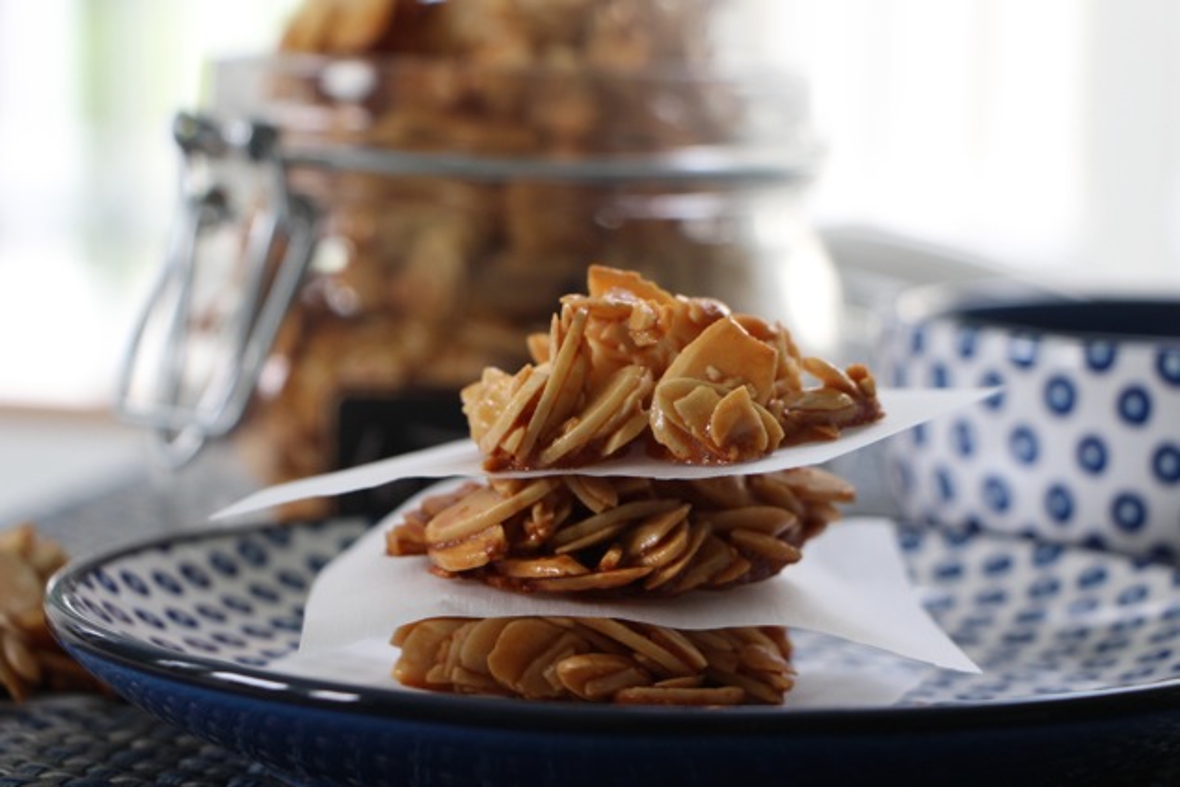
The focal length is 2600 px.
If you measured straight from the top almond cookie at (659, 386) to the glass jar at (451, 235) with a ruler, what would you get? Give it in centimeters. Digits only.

16

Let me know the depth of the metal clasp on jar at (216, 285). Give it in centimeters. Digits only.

54

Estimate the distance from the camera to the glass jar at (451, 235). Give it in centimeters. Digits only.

49

